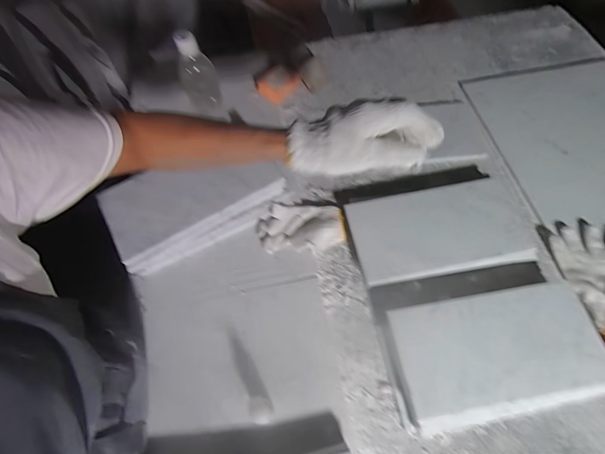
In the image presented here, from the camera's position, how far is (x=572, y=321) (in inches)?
18.85

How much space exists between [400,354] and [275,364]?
202 millimetres

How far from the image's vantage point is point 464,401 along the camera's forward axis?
17.36 inches

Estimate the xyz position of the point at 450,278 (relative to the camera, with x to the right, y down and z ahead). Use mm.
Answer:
(267, 93, 553)

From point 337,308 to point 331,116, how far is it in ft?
1.102

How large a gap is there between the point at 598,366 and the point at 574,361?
0.032 metres

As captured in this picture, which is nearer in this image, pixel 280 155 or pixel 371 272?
pixel 280 155

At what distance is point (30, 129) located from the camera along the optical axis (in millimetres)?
227

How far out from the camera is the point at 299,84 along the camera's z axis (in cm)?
73.6

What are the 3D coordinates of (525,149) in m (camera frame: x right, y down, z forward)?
(0.503, -0.175, 0.694)

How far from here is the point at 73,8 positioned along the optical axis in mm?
1201

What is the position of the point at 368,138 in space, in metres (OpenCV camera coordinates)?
(0.065, -0.086, 0.299)

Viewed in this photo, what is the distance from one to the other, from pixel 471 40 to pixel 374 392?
2.900 feet

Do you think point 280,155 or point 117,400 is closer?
point 280,155

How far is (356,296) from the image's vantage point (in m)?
0.536

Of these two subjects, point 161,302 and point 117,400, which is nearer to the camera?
point 117,400

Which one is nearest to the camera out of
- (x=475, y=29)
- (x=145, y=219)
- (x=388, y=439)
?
(x=388, y=439)

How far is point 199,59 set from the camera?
1.742 ft

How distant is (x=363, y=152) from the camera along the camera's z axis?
29.6 cm

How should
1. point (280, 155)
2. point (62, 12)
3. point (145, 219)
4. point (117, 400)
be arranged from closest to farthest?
point (280, 155)
point (117, 400)
point (145, 219)
point (62, 12)

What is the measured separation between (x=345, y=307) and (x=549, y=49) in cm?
88.3

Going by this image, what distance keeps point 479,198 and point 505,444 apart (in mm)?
390

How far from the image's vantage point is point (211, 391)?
0.473 meters
